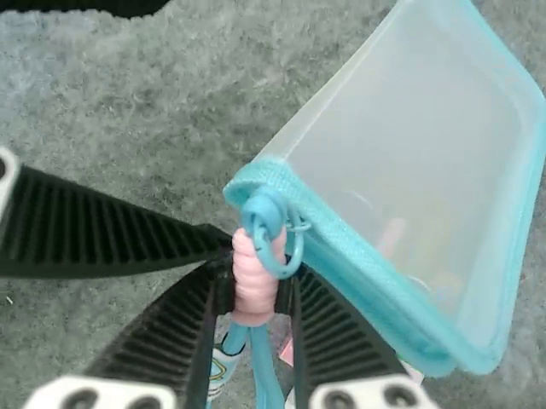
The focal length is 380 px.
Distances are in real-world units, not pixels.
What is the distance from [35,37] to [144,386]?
0.233 meters

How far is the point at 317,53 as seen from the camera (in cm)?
25.0

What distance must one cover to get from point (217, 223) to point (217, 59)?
0.102 metres

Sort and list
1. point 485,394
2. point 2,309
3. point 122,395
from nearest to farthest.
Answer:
point 122,395, point 2,309, point 485,394

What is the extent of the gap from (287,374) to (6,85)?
9.19 inches

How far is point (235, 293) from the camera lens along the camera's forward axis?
0.370 ft

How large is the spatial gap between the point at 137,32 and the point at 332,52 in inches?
4.79

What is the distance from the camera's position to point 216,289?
4.28 inches

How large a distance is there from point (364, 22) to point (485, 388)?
248 millimetres

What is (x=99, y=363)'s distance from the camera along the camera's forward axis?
0.080m

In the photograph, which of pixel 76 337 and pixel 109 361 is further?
pixel 76 337

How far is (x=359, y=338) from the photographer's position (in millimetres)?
92

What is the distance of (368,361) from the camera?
0.279 ft

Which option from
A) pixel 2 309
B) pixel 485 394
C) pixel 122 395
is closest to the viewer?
pixel 122 395

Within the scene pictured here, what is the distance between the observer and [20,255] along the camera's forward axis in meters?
0.073

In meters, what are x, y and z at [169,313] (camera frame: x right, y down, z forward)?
(-0.028, 0.027, 0.096)

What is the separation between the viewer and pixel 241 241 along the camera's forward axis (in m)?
0.103

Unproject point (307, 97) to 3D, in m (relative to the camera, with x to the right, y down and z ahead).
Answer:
(0.017, -0.069, 0.247)

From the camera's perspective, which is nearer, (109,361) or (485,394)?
(109,361)

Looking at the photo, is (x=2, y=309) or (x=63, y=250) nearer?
(x=63, y=250)

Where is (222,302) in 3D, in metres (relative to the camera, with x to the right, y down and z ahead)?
(-0.017, 0.028, 0.110)

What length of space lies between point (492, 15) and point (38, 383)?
1.226ft

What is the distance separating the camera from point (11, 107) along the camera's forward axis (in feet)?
0.720
